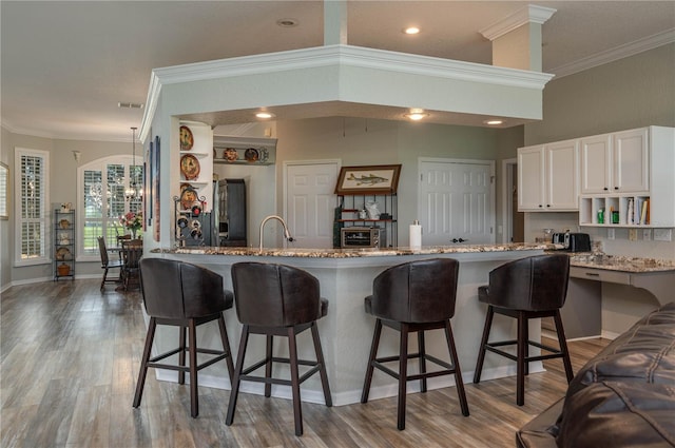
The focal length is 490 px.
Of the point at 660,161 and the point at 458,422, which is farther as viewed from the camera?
the point at 660,161

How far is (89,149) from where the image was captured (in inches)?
388

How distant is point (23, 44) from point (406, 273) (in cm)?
407

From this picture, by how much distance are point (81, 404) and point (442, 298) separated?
2459mm

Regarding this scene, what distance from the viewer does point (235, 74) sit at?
11.4 ft

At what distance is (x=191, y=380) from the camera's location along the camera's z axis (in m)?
3.04

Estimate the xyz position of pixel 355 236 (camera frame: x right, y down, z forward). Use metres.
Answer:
(0.23, 0.16, 6.16)

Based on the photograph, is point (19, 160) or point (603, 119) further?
point (19, 160)

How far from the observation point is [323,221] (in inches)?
266

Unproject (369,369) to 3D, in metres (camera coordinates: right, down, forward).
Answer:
(0.21, 0.95, 3.18)

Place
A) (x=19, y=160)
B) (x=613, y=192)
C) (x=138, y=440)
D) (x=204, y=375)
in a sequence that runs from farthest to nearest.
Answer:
(x=19, y=160), (x=613, y=192), (x=204, y=375), (x=138, y=440)

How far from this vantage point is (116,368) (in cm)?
401

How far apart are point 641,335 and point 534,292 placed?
6.71ft

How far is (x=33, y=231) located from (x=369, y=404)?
8482 millimetres

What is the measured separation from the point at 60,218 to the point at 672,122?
9.96 metres

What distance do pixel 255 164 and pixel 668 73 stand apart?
4.79 metres

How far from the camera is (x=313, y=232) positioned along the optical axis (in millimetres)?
6797

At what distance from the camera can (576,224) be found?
5105 millimetres

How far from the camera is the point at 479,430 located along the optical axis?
281 centimetres

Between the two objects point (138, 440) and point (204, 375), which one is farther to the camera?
point (204, 375)

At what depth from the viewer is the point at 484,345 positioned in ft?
11.6

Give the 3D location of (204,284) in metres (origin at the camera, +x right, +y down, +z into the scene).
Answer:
(-0.84, 0.38, 3.06)

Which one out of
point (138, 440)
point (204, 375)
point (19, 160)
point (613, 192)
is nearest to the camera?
point (138, 440)
